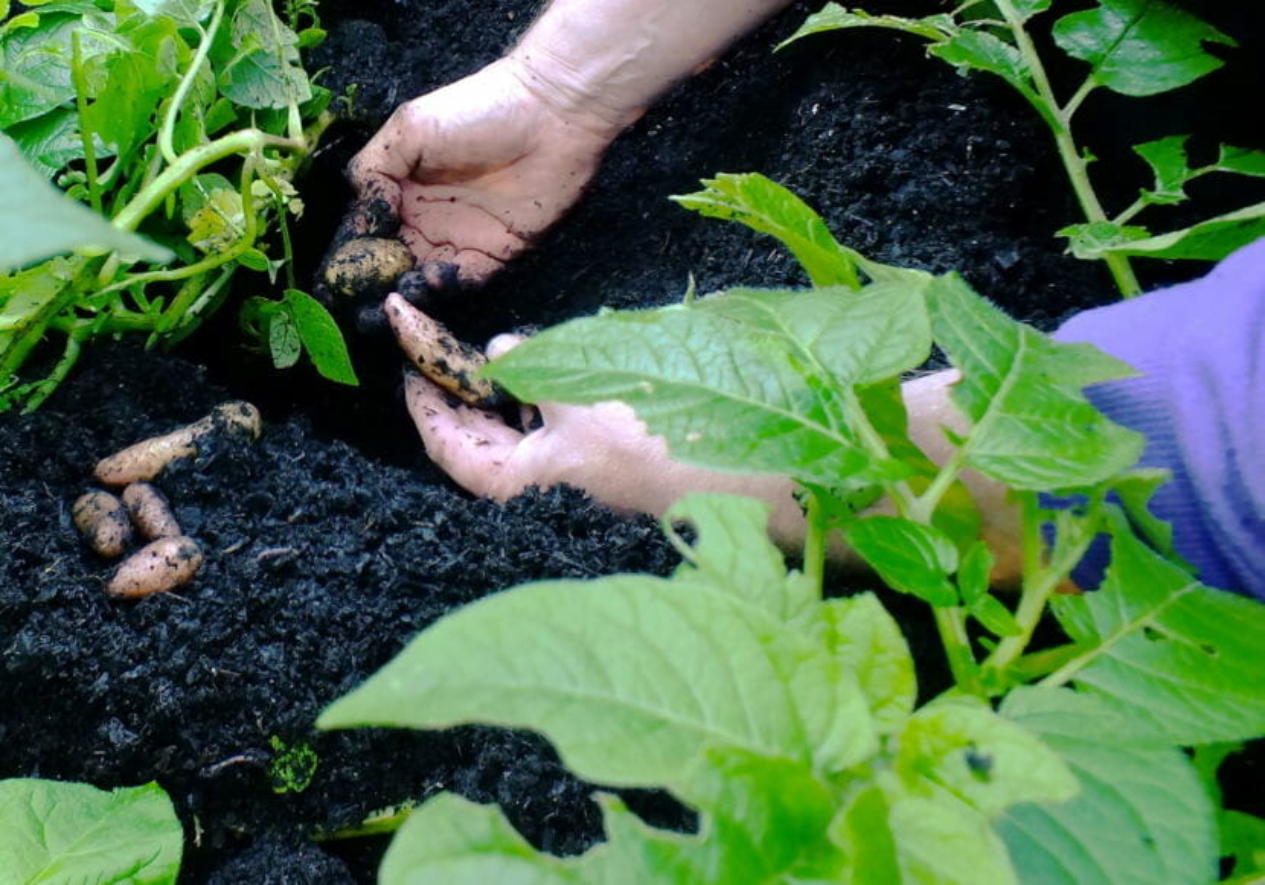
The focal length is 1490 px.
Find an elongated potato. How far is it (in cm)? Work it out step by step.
Pixel: (176, 445)
Edges: (96, 477), (258, 410)
Span in pixels = √((258 − 96)² + (477 − 410)²) = 175 px
Real span ≈ 8.7 cm
Distance from the camera = focal length × real span ÷ span in pixels = 1490 × 8.7 ÷ 175 = 74.1 cm
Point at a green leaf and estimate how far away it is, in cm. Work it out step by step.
Pixel: (625, 681)
Edges: (328, 709), (863, 699)
Span in pixels = √((863 − 328)² + (709 − 699)²) = 535 px
Real span ≈ 14.6 cm
Distance from the camera = focal length × real span ÷ span in pixels = 1490 × 14.6 ÷ 535 = 40.7 cm
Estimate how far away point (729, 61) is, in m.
0.945
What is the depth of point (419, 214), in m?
0.962
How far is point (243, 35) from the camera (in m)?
0.844
